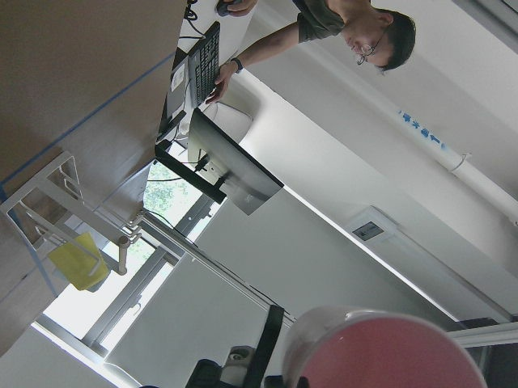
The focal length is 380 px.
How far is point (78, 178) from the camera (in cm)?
68.4
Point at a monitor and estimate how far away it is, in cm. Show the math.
Position in the image: (222, 161)
Edge pixels: (188, 132), (266, 200)
Size in pixels = √((266 − 188)² + (200 − 132)²) = 103 px
Real size ≈ 31.4 cm
Depth = focal length × real size ÷ size in pixels = 380 × 31.4 ÷ 103 = 115.8 cm
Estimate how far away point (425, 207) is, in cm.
236.4
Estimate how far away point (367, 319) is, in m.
0.19
